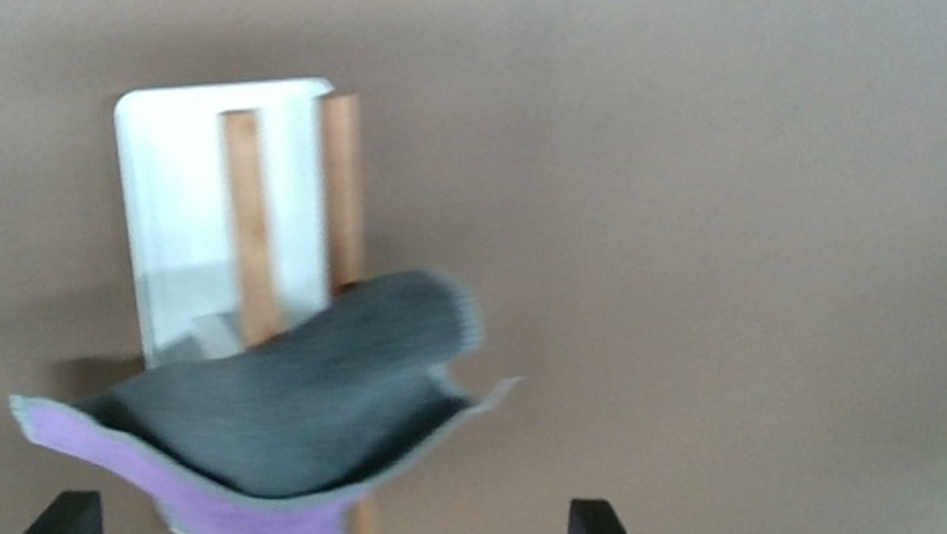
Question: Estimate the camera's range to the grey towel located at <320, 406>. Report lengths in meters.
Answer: about 0.299 m

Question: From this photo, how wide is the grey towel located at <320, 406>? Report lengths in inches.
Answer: about 2.5 in

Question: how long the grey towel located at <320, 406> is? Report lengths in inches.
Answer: about 5.1 in

